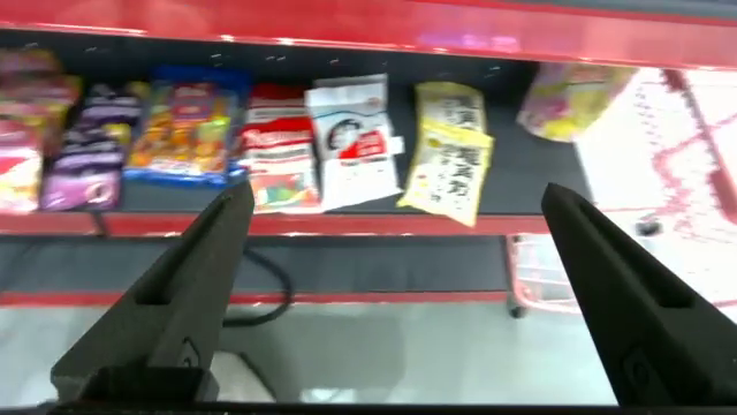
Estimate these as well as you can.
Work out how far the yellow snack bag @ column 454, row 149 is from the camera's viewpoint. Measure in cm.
Approximately 69.2cm.

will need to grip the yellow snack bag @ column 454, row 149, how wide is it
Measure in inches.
About 5.0in.

